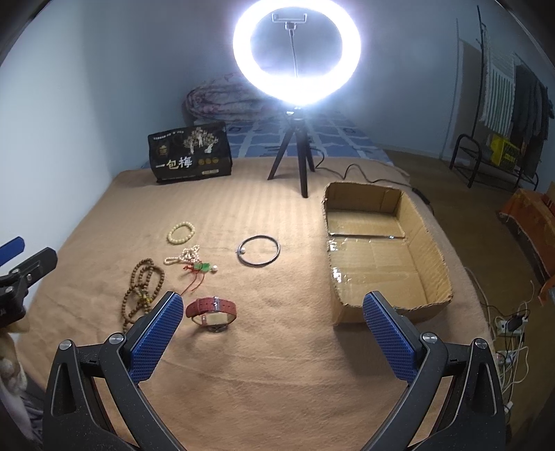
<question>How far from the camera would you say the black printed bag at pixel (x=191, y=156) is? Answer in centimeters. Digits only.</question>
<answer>52.9</answer>
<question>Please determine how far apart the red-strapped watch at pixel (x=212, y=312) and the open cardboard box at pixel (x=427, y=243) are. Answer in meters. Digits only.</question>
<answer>0.330</answer>
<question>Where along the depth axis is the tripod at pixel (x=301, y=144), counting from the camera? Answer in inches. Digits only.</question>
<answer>17.5</answer>
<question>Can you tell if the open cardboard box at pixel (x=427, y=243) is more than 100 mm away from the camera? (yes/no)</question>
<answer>yes</answer>
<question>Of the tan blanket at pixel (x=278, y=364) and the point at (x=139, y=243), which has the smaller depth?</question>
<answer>tan blanket at pixel (x=278, y=364)</answer>
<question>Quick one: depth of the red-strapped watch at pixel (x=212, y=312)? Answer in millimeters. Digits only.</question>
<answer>224</answer>
